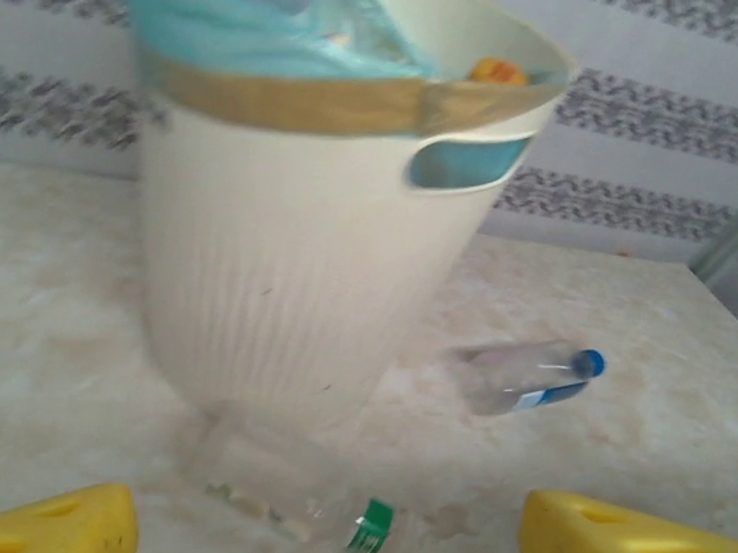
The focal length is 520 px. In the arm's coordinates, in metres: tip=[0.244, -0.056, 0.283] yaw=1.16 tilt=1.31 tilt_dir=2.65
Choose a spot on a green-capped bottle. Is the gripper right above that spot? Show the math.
Green-capped bottle: at (300, 488)
Spot straight below the gripper: below the image
Offset right in the image ≈ 0.054 m
Offset up in the image ≈ 0.160 m
Image right, in the arm's axes = (cos(yaw), sin(yaw)) = (cos(1.16), sin(1.16)) = (0.399, 0.917)
Image up, in the arm's axes = (-sin(yaw), cos(yaw)) = (-0.917, 0.399)
Move = offset right × image right + offset up × image up = 0.054 × (0.399, 0.917) + 0.160 × (-0.917, 0.399) = (-0.125, 0.113) m
New position = tip + move = (0.244, -0.056) + (-0.125, 0.113) = (0.119, 0.057) m
Distance to move = √((-0.125)² + 0.113²) = 0.169 m
Lined up (within 0.02 m)? 0.169 ≥ 0.02, so no
